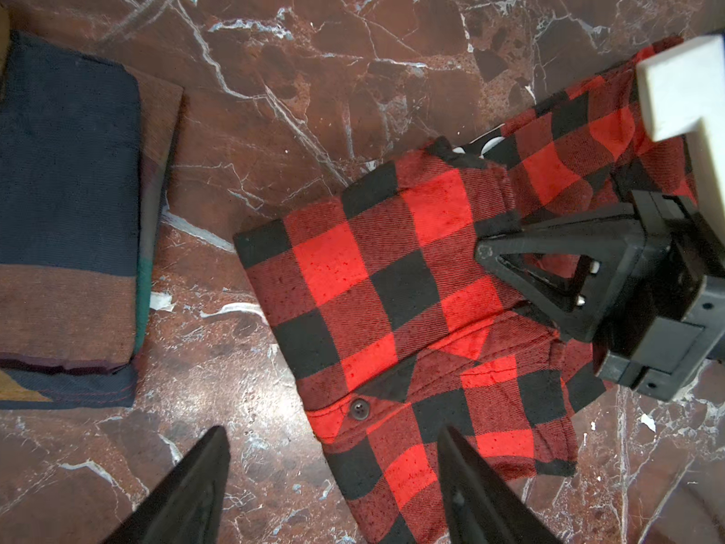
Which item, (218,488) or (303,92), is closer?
(218,488)

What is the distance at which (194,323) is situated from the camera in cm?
20.5

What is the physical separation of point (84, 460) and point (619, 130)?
46.5 cm

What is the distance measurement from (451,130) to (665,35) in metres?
0.239

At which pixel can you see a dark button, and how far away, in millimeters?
(359, 408), 207 millimeters

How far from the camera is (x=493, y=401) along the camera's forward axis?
0.232m

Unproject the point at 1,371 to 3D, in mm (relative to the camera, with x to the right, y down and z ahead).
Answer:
(-200, 51, 150)

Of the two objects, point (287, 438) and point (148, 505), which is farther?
point (287, 438)

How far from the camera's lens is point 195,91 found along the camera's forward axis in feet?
0.634

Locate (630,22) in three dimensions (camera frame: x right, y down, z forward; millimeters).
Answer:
(238, -210, 298)

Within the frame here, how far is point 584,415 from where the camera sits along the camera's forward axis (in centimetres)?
32.3

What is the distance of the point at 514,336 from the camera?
0.219 meters

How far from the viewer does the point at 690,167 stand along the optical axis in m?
0.305

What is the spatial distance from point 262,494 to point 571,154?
35.2cm

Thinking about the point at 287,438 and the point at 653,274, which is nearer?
the point at 653,274

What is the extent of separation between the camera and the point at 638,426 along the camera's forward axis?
0.347m

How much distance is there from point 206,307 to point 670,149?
40.9cm

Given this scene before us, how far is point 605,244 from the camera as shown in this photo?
166 mm
